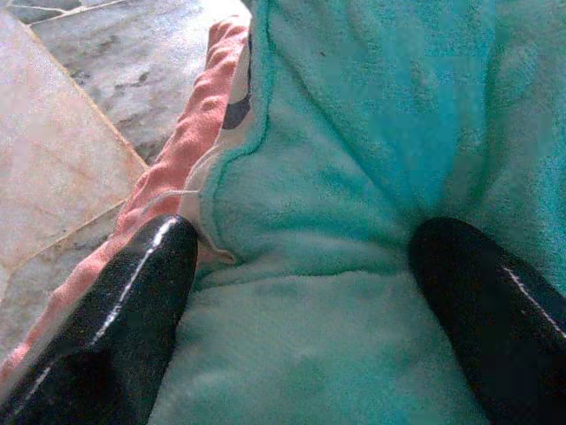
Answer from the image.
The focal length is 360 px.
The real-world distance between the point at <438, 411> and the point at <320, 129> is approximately 6.8 centimetres.
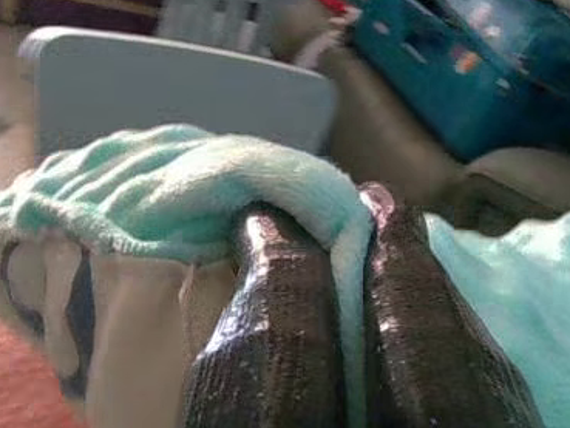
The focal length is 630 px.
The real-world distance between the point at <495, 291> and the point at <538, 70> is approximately 101.7 centimetres.
